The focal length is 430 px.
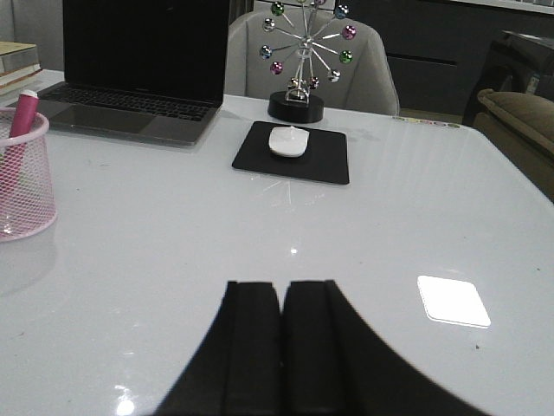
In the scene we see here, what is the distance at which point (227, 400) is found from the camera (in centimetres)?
7.1

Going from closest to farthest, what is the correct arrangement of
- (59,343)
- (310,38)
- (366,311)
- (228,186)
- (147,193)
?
(59,343) → (366,311) → (147,193) → (228,186) → (310,38)

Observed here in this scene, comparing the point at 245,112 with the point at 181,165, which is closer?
the point at 181,165

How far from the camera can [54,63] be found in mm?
1155

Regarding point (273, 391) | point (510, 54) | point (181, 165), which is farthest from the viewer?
point (510, 54)

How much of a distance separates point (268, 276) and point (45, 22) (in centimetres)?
107.8

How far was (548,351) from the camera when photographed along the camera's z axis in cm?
34.9

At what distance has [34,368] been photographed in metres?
0.283

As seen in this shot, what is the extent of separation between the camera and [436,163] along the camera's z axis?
0.680m

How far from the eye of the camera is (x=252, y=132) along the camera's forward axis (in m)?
0.703

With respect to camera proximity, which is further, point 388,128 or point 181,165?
point 388,128

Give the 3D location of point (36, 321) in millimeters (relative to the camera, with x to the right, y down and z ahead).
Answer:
(-175, 91, 317)

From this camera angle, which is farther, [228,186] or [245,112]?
[245,112]

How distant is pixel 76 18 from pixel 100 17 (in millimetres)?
45

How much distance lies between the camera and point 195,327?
0.329 metres

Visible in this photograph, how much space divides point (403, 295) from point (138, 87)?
2.057 ft

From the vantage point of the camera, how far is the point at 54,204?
0.436 m

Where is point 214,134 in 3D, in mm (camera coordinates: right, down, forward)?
(-96, -101, 680)

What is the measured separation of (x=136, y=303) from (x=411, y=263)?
0.266m

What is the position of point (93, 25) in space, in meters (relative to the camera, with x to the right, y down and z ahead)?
(-0.324, -0.308, 0.769)

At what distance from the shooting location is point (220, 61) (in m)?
0.775

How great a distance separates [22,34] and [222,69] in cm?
67.5

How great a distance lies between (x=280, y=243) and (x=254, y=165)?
0.181 metres
